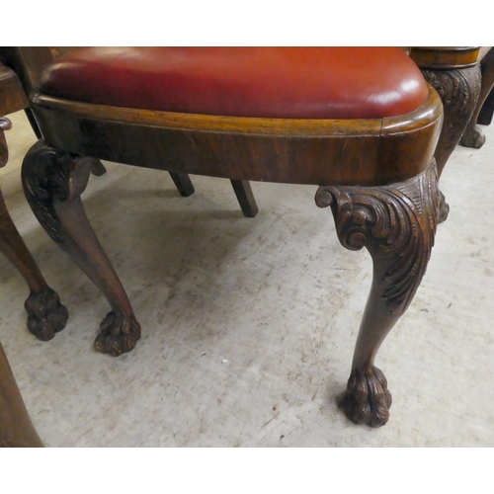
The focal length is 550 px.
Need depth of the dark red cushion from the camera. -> 22.6 inches
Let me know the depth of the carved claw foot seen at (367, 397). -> 31.2 inches
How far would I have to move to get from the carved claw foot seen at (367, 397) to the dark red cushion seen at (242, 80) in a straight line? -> 19.1 inches
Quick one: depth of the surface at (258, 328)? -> 38.4 inches
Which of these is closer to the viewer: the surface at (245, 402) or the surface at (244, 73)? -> the surface at (244, 73)
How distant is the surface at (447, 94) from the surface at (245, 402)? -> 23.4 inches
